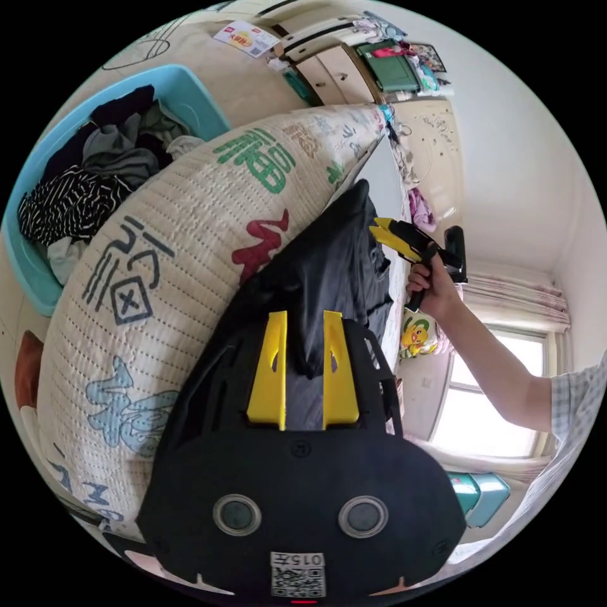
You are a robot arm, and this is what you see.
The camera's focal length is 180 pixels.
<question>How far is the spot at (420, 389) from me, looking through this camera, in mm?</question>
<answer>I'd estimate 1527 mm.</answer>
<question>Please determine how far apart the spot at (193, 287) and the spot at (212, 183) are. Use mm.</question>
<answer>roughly 102 mm</answer>
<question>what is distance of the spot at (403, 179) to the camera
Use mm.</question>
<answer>The spot at (403, 179) sits about 1095 mm away.</answer>
